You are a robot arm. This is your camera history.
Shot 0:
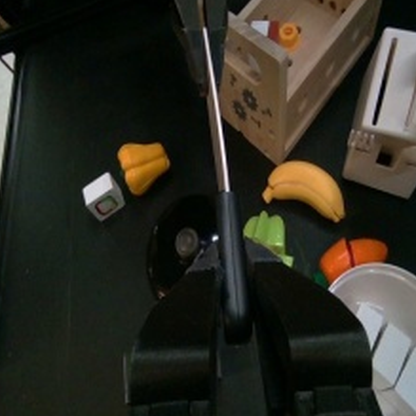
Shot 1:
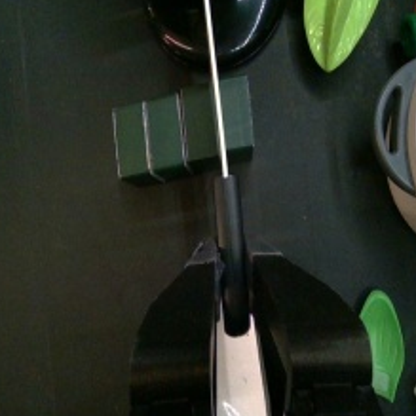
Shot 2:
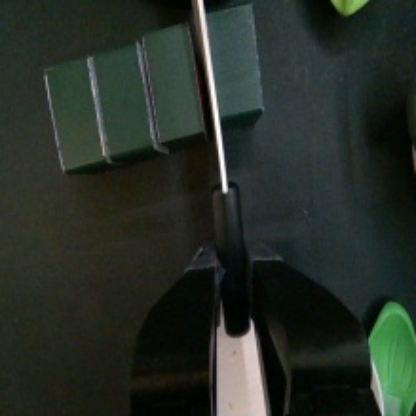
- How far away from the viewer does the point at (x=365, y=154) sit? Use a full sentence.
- As far as I can tell, the point at (x=365, y=154) is 17.7 cm from the camera.
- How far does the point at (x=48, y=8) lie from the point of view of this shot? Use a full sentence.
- The depth of the point at (x=48, y=8) is 18.7 cm.
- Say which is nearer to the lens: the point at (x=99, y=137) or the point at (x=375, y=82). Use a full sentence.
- Of the point at (x=99, y=137) and the point at (x=375, y=82), the shallower in depth is the point at (x=99, y=137).
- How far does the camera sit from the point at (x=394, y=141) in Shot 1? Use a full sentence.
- The camera is separated from the point at (x=394, y=141) in Shot 1 by 17.1 cm.
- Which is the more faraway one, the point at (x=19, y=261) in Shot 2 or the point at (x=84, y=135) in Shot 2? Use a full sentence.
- Between the point at (x=19, y=261) in Shot 2 and the point at (x=84, y=135) in Shot 2, the greater distance from the camera belongs to the point at (x=19, y=261) in Shot 2.
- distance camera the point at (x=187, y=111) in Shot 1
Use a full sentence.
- Looking through the camera, the point at (x=187, y=111) in Shot 1 is about 20.1 cm away.
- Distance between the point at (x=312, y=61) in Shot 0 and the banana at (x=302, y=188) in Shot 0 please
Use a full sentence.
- Going straight from the point at (x=312, y=61) in Shot 0 to the banana at (x=302, y=188) in Shot 0 covers 11.0 cm.
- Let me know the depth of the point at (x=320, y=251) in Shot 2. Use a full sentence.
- The point at (x=320, y=251) in Shot 2 appears at a camera distance of 18.0 cm.
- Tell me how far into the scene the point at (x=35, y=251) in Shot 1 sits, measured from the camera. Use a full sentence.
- The distance between the lens and the point at (x=35, y=251) in Shot 1 is 25.4 cm.
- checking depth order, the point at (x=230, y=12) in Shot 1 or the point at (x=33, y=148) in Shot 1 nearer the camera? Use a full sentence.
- Comparing the point at (x=230, y=12) in Shot 1 and the point at (x=33, y=148) in Shot 1, the smaller distance from the camera belongs to the point at (x=230, y=12) in Shot 1.
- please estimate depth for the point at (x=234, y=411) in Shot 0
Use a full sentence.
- The point at (x=234, y=411) in Shot 0 is at a depth of 30.1 cm.
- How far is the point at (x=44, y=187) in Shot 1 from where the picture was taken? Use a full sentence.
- Along the camera's viewing axis, the point at (x=44, y=187) in Shot 1 is 25.7 cm out.
